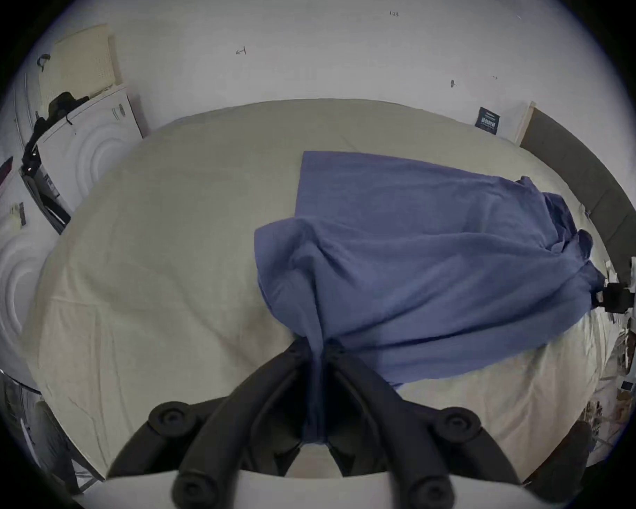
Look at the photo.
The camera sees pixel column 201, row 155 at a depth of 0.325 m.
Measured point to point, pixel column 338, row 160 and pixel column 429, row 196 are 0.140 m apart.
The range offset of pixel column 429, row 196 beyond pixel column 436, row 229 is 0.032 m.
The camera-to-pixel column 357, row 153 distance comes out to 0.288 m.
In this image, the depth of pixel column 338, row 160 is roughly 0.274 m.
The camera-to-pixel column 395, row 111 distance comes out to 0.583 m.
